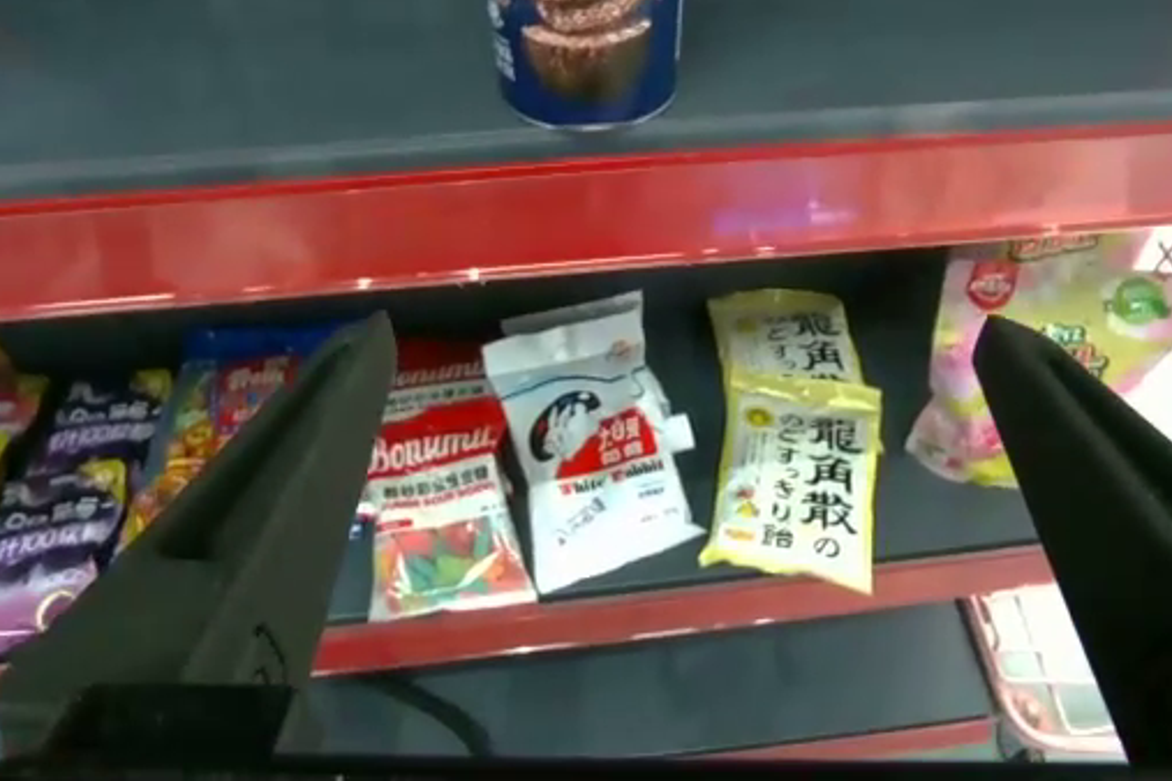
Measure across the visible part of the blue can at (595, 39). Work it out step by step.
True size ≈ 6.1 cm
Edges: (495, 39), (680, 39)
Apparent size = 680 − 495 = 185 px
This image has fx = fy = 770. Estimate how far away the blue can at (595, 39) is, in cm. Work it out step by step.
Depth = focal length × true size ÷ apparent size = 770 × 6.1 ÷ 185 = 25.4 cm
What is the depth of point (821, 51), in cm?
29.4
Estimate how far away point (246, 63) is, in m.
0.299
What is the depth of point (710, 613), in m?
0.611
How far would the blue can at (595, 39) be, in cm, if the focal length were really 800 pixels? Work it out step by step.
Depth = focal length × true size ÷ apparent size = 800 × 6.1 ÷ 185 = 26.4 cm
